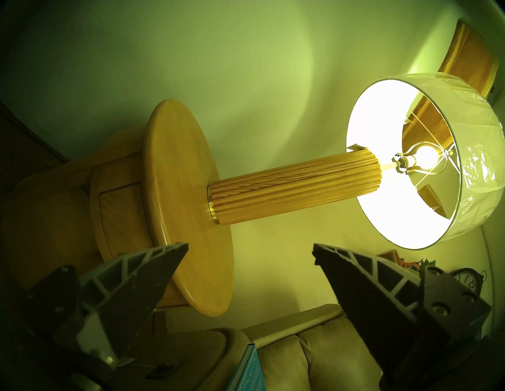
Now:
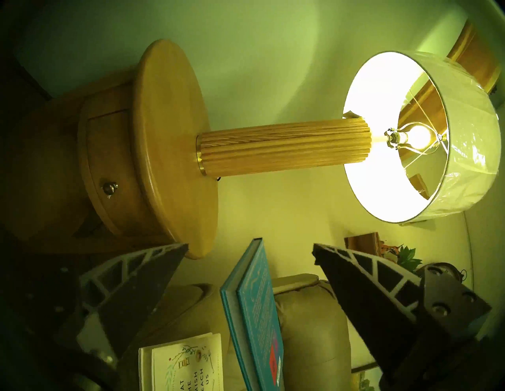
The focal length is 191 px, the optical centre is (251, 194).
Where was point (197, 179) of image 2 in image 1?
[211, 229]
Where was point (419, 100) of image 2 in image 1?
[418, 114]
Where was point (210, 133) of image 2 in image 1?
[220, 183]
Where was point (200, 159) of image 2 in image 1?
[212, 209]
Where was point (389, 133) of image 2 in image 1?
[397, 159]
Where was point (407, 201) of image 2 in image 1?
[425, 223]
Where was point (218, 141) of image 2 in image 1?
[229, 190]
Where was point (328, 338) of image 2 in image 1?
[358, 369]
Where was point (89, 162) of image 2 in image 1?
[106, 236]
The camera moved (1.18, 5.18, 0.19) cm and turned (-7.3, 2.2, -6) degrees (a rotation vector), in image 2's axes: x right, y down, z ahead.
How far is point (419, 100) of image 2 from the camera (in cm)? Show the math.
Match in image 1: (418, 114)
Lens distortion: too large to triangulate
Estimated depth ≈ 77.6 cm
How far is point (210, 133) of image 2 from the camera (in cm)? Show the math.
Match in image 1: (220, 183)
Lens distortion: small
Without the rotation = (220, 183) rotated by (7.3, -2.2, 6) degrees = (214, 154)
Shift in y = 154 - 133 = 21 px
Pixels from centre = 154 - 194 = -40 px
Depth = (focal length * move down - pixels from centre * move ahead) / shift = (191 * 5.18 - (-40) * 0.19) / 21 = (989.38 - (-7.6)) / 21 = 996.98 / 21 = 47.5 cm
